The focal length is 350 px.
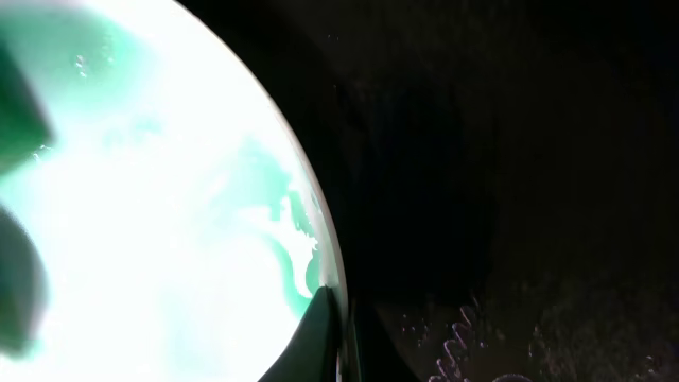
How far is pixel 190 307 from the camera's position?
11.4 centimetres

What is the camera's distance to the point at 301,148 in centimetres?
9.6

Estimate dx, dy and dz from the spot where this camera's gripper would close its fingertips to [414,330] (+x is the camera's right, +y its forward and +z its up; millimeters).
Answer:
(24, 12, -9)

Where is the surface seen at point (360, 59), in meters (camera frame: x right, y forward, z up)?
(0.006, 0.092, 0.035)

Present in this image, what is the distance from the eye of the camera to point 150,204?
0.108m

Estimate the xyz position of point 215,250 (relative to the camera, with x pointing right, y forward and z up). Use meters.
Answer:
(-0.037, 0.107, -0.019)

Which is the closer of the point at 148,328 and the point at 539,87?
the point at 539,87

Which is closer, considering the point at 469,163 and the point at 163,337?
the point at 469,163

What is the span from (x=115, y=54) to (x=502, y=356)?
0.144m

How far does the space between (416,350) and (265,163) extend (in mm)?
74

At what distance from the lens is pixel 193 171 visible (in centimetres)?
10.2

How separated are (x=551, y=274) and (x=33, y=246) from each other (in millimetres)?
170

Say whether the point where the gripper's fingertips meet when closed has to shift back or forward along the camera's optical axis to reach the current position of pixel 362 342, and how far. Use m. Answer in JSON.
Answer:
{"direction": "back", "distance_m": 0.028}

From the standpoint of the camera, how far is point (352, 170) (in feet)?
0.322

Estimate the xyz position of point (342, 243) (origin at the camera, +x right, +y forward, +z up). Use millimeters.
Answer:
(2, 100, -16)

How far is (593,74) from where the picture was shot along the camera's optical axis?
84 mm

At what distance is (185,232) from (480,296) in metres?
0.092

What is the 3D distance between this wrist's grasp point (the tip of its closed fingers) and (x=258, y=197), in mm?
40

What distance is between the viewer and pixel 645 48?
3.20 inches

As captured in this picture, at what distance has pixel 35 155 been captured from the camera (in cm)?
11.0

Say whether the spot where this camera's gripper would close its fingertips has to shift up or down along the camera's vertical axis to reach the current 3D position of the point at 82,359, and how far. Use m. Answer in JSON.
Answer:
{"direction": "down", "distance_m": 0.028}

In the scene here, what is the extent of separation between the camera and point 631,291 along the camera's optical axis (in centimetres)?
9.3

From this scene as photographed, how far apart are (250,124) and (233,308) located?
0.058 metres

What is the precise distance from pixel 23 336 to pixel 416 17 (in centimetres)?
17.9
